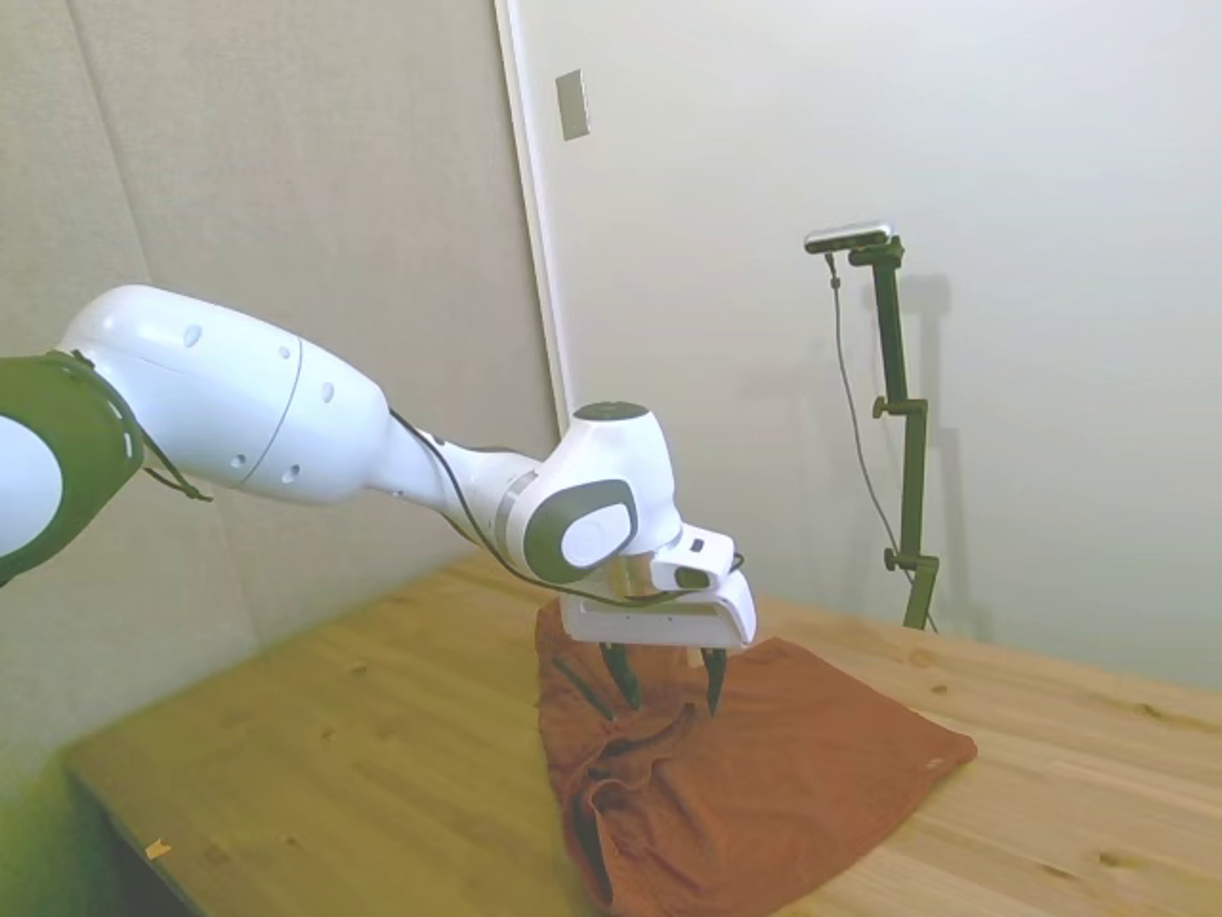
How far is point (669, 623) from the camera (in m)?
0.746
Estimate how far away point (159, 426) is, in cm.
43.1
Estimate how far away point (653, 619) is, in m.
0.751
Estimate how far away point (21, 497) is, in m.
0.344
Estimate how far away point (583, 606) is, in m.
0.777
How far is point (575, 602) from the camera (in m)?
0.775
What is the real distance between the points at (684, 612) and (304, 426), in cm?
40.8
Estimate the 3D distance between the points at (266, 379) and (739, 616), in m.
0.456
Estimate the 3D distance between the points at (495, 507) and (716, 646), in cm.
26.5
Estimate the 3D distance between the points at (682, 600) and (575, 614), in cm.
11.9
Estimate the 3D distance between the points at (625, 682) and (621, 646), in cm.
4.8
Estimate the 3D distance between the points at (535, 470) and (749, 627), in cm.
25.2
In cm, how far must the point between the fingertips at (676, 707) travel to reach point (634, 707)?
4.5
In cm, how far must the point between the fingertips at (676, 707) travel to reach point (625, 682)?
6.2
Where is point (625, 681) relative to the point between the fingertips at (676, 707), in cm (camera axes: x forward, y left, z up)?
-0.6, 5.5, 3.0
